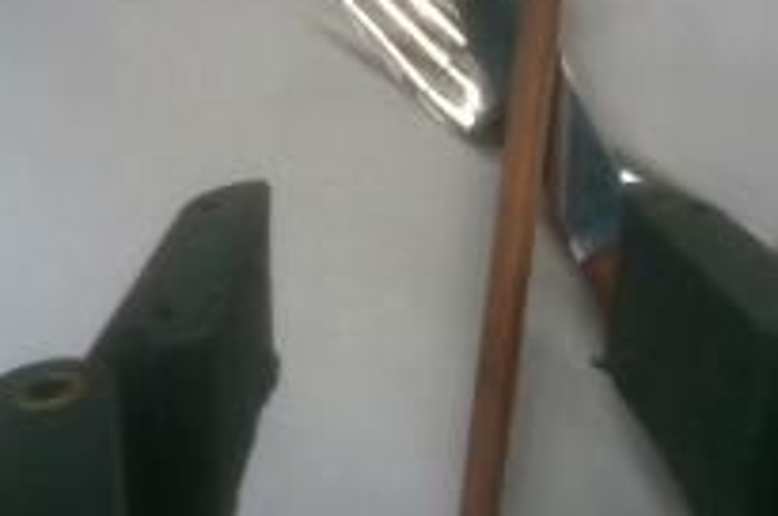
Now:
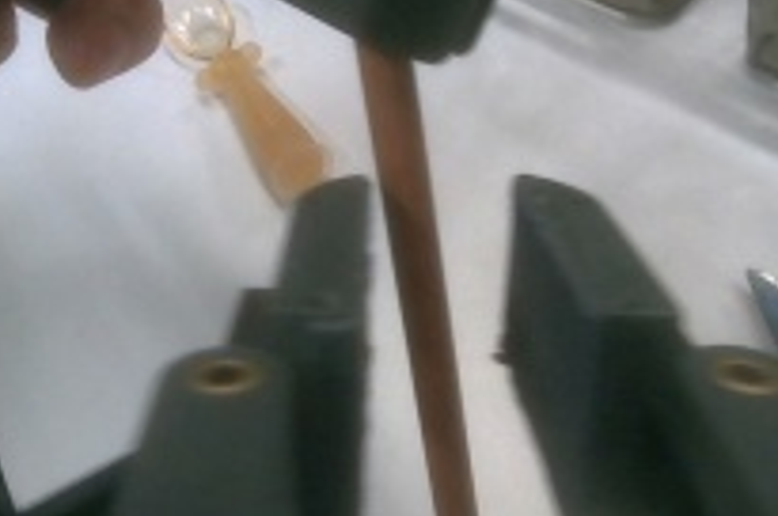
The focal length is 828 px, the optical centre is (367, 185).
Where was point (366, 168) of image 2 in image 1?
out of view
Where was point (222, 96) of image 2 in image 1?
out of view
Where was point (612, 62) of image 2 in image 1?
out of view
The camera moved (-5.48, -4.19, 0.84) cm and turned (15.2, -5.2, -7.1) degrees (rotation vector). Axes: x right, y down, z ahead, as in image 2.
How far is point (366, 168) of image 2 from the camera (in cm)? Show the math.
Same point in image 1: out of view, so can't triangulate
Depth ≈ 26.2 cm
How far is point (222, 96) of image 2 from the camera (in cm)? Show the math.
Same point in image 1: out of view, so can't triangulate
Depth ≈ 30.4 cm
